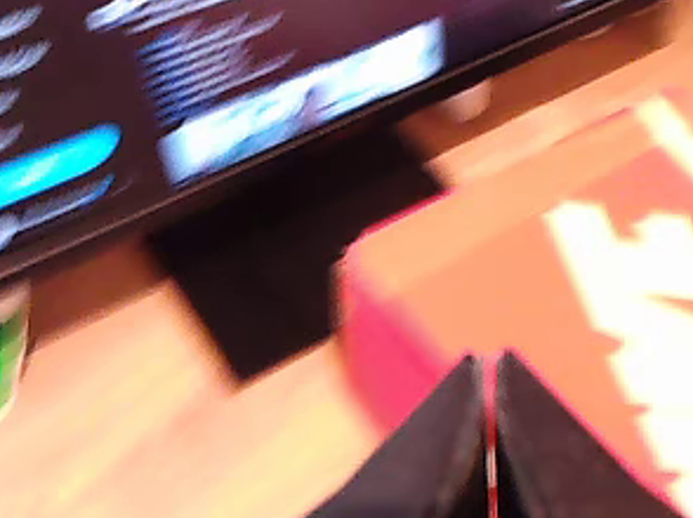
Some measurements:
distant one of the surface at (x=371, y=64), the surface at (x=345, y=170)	The surface at (x=345, y=170)
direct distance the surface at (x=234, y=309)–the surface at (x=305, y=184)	10 cm
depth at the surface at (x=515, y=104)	70 cm
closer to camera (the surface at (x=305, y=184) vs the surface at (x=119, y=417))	The surface at (x=119, y=417)
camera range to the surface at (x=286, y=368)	58 cm
